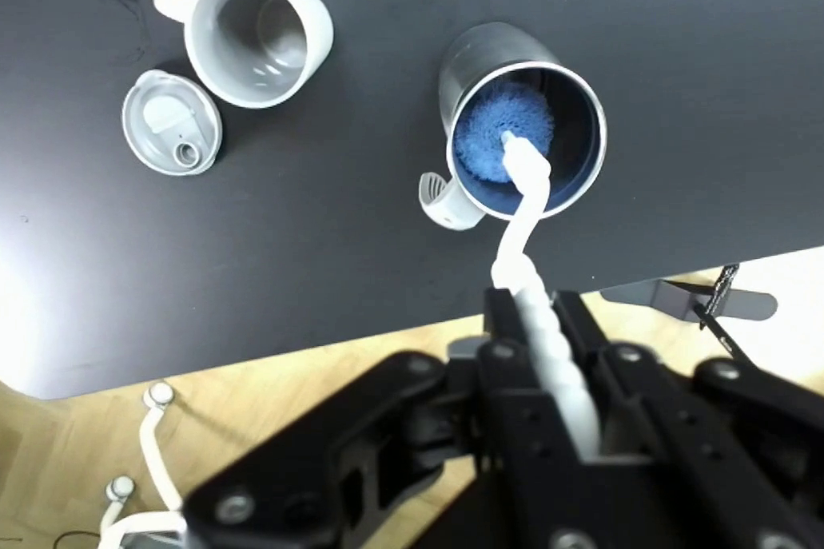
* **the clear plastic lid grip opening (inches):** 3.6
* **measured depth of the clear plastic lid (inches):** 20.9
